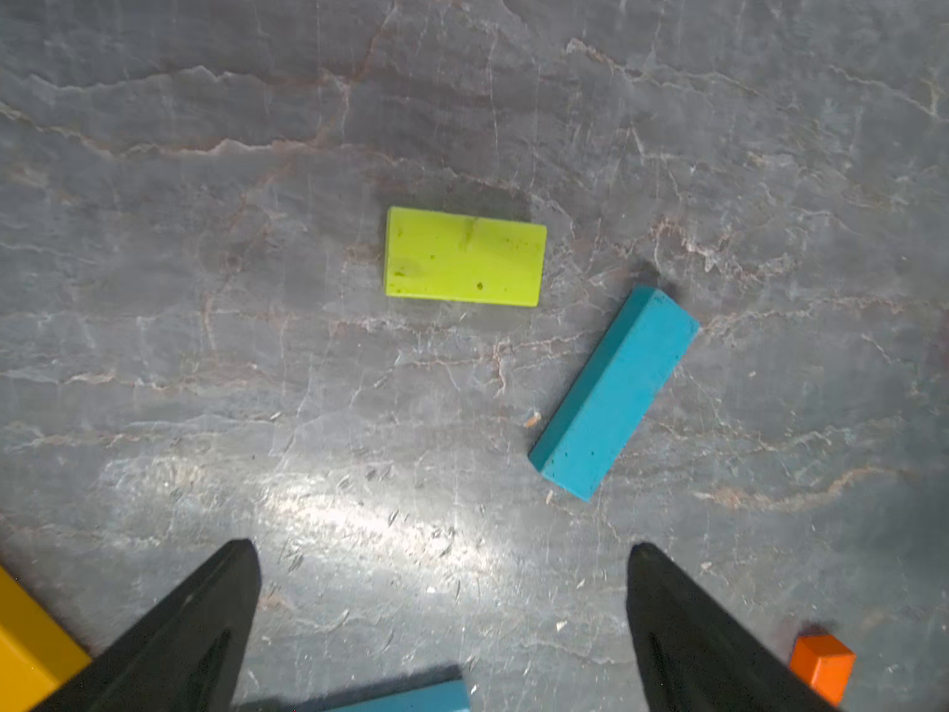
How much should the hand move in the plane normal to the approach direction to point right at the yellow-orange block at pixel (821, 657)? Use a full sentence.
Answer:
In the gripper's own frame, pointing the fingers straight at the yellow-orange block at pixel (821, 657) calls for a shift of 23.1 centimetres to the right and 18.6 centimetres down.
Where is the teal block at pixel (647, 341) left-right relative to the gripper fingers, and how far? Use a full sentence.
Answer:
The left/right gap between the gripper fingers and the teal block at pixel (647, 341) measures 8.9 centimetres to the right.
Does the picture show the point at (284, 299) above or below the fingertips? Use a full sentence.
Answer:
In the picture, the point at (284, 299) is above the fingertips.
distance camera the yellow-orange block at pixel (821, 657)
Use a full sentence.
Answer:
As far as I can tell, the yellow-orange block at pixel (821, 657) is 24.6 centimetres from the camera.
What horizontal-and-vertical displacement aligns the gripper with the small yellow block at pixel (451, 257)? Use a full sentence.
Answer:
The sideways and vertical offset from the gripper's axis to the small yellow block at pixel (451, 257) is 0.5 centimetres to the right and 4.4 centimetres up.
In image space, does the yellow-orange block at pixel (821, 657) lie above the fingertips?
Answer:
No.
